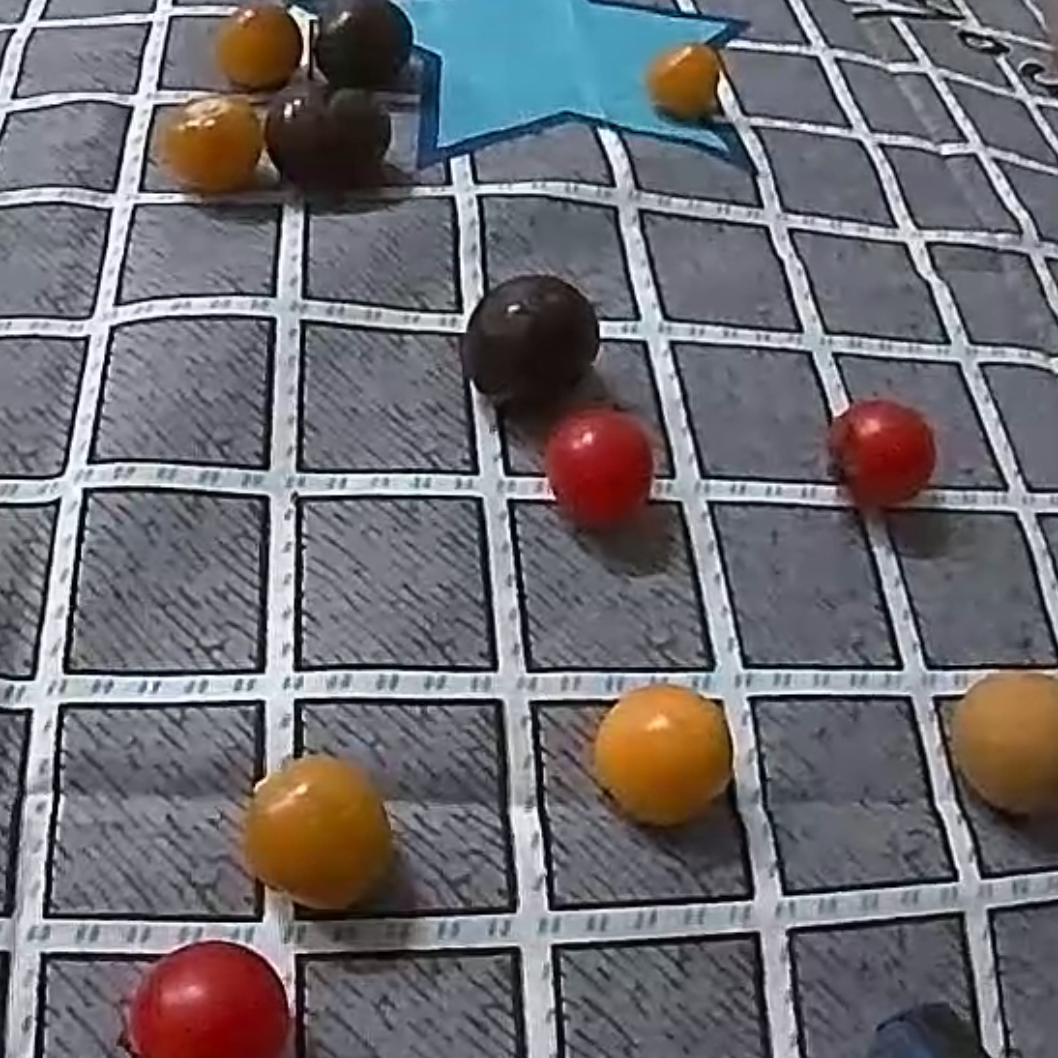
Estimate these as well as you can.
Q1. To drag a selection box from the center of the orange fruit at pixel <320, 830> to the center of the red tomato at pixel <207, 1020> in top-origin pixel coordinates, would the y displacement be negative or positive?
A1. positive

Q2. Reading the picture downward from its upper edge, which comes last, the red tomato at pixel <207, 1020> or the orange fruit at pixel <320, 830>?
A2. the red tomato

